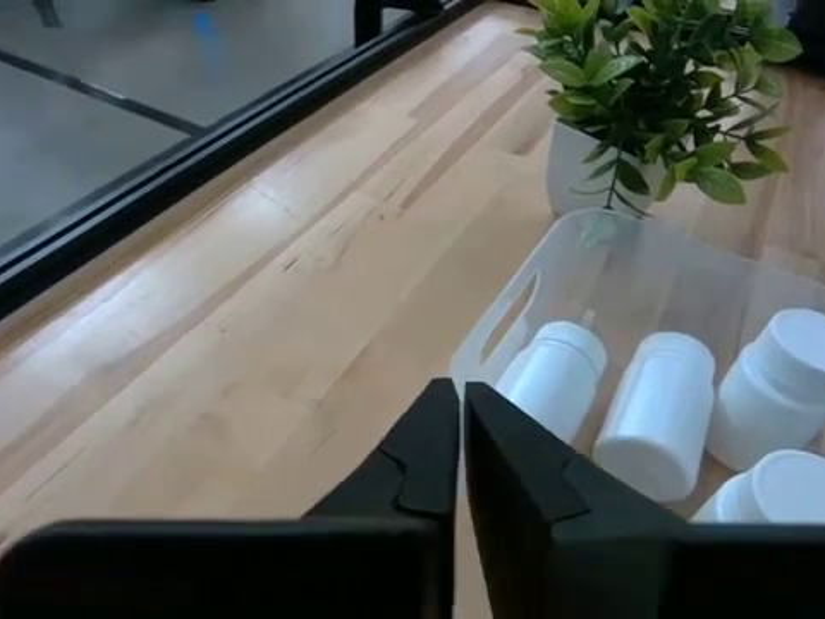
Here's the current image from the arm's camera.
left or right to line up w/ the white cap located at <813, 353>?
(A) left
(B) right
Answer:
(B) right
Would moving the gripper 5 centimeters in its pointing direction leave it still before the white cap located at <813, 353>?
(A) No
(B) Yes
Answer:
(B) Yes
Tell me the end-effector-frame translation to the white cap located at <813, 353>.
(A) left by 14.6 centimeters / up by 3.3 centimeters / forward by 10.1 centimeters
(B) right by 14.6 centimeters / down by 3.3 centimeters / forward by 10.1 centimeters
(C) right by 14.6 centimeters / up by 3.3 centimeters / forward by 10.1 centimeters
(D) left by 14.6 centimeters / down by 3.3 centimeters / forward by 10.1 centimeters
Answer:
(B) right by 14.6 centimeters / down by 3.3 centimeters / forward by 10.1 centimeters
